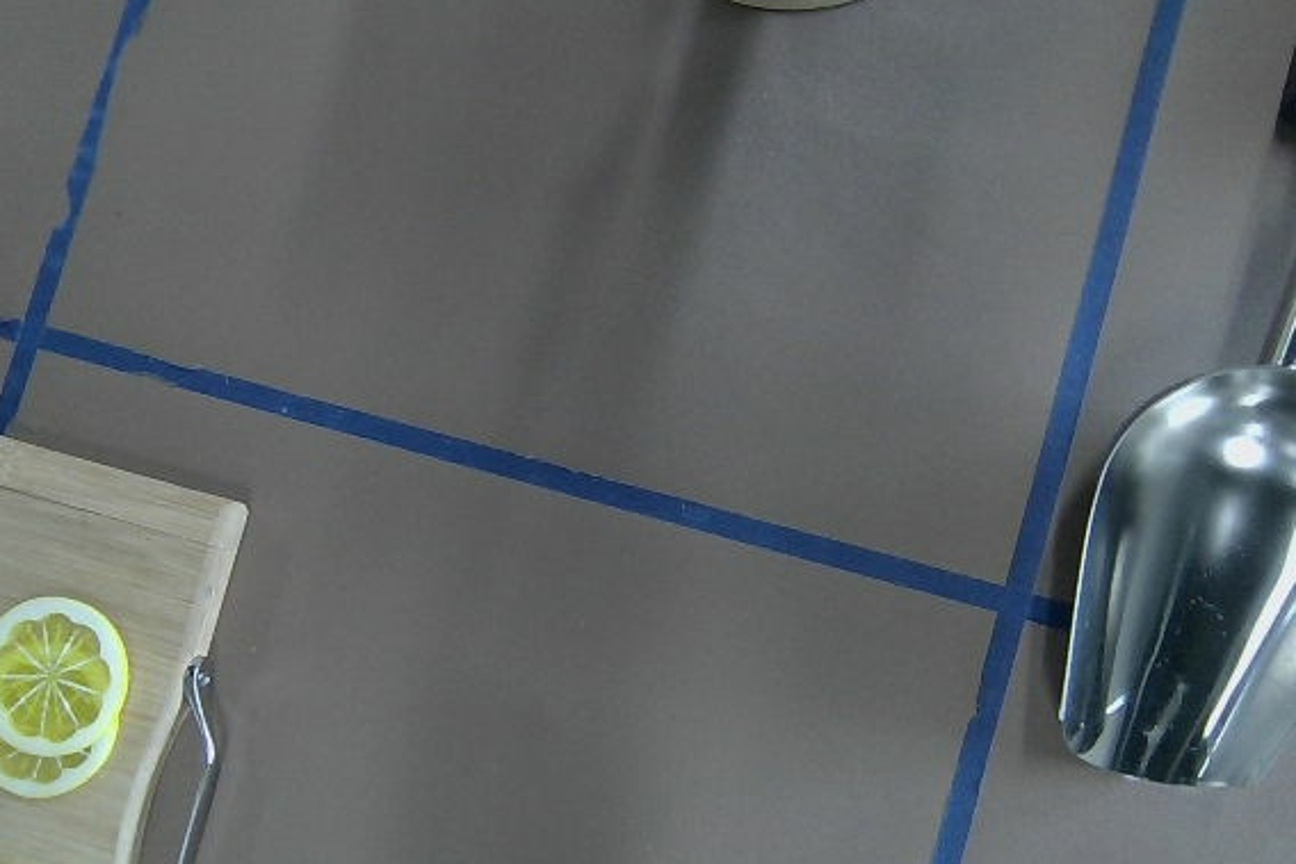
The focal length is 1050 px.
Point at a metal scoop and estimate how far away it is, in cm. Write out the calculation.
Pixel: (1183, 650)
Edge pixels: (1177, 390), (1177, 783)
Apparent size = 783 - 390 = 393 px
True size ~ 13.5 cm
Depth = focal length * true size / apparent size = 1050 * 13.5 / 393 = 36.1 cm
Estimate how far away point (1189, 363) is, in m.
0.392
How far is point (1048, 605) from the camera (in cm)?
38.9
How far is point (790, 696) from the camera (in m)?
0.394
